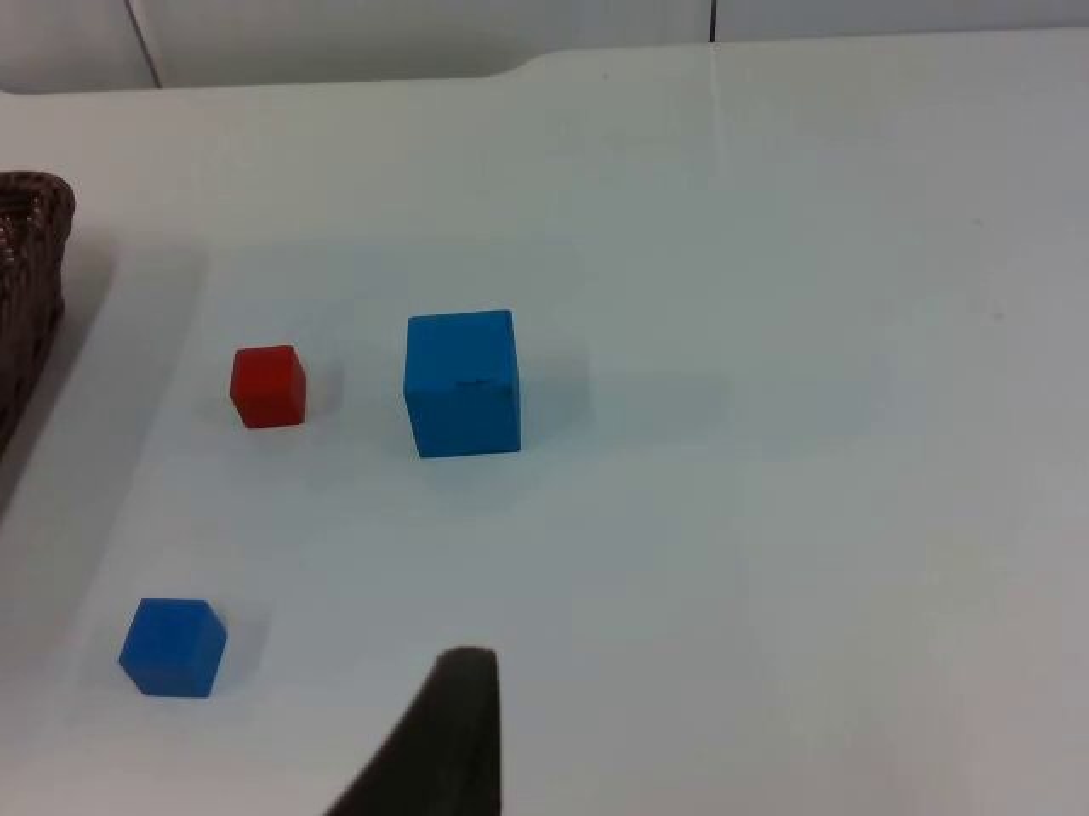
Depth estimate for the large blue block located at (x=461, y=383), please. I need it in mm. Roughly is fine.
464 mm
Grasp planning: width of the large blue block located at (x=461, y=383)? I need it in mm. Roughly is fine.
51 mm
